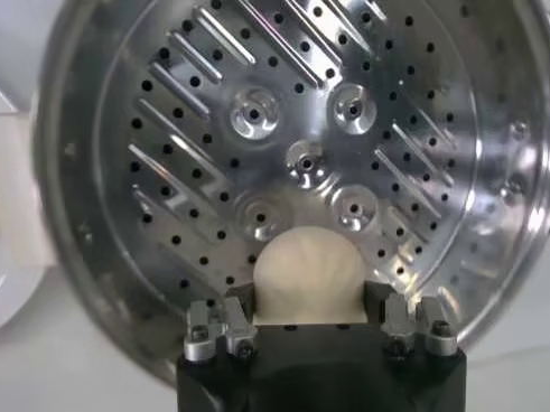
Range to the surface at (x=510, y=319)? It's roughly 52.0 centimeters from the lens.
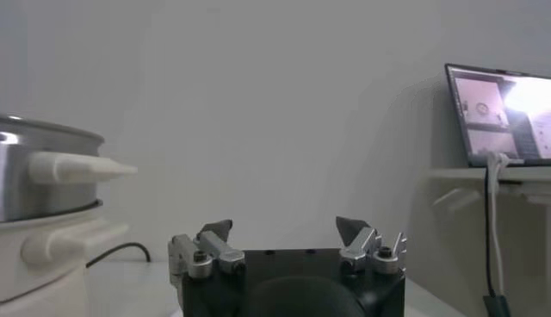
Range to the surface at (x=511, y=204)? It's roughly 70.0 centimeters from the lens.
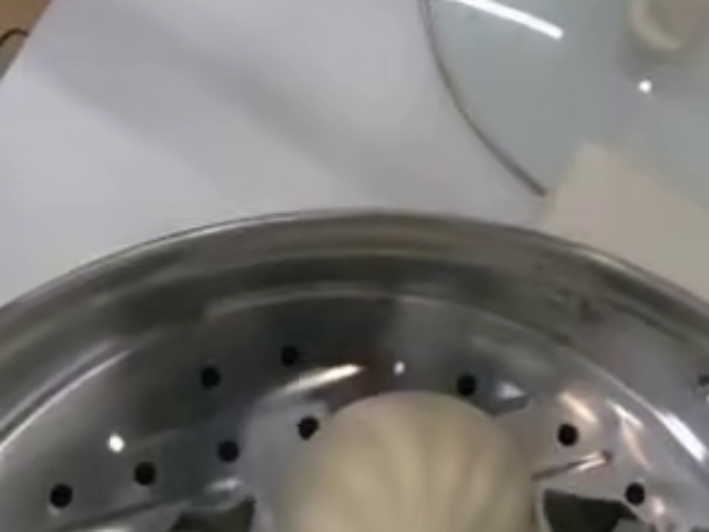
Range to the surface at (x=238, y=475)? It's roughly 25.9 centimeters from the lens.
